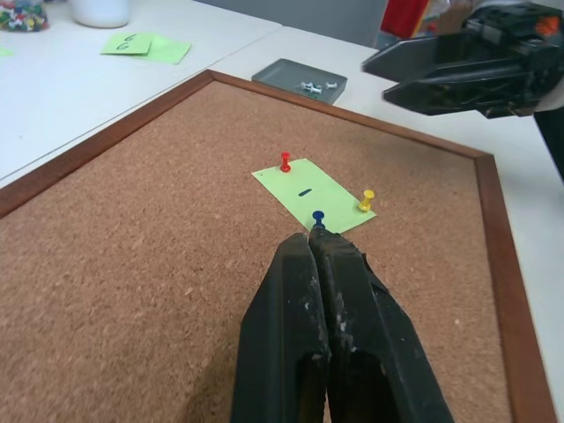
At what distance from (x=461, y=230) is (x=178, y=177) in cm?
18.9

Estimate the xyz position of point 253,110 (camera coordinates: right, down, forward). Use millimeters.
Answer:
(-26, -94, 313)

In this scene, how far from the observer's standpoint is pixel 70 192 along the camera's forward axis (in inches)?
7.91

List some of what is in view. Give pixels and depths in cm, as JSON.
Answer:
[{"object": "tray", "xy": [291, 74], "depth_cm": 41.4}]

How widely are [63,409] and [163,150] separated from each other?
0.170 m

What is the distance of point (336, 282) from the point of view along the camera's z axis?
6.8 centimetres

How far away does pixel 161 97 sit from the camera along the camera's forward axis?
11.87 inches

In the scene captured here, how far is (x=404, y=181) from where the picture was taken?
263mm

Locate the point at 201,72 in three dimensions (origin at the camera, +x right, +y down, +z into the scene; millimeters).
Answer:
(-93, -162, 394)

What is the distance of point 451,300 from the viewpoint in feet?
0.601

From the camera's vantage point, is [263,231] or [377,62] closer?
[263,231]

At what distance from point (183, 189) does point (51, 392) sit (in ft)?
0.412

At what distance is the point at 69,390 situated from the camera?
0.412 ft

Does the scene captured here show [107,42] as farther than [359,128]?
Yes

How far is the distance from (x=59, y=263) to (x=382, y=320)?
16.2 cm

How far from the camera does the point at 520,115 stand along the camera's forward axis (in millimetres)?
223

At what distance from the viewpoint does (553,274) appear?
22.1cm

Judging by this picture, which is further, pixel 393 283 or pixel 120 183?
pixel 120 183
